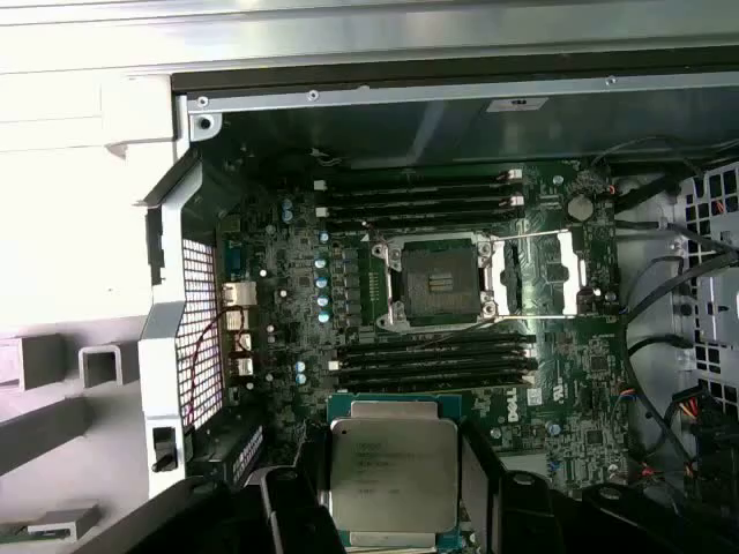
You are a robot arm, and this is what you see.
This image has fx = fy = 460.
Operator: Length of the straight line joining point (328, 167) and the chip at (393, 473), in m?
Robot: About 0.253 meters apart.
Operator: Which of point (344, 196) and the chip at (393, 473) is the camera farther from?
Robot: Looks like point (344, 196).
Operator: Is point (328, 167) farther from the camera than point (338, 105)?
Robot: yep
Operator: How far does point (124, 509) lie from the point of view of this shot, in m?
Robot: Estimated at 0.357 meters.
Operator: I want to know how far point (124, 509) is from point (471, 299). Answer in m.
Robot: My estimate is 0.319 meters.
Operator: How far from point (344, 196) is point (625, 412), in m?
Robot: Approximately 0.278 meters.
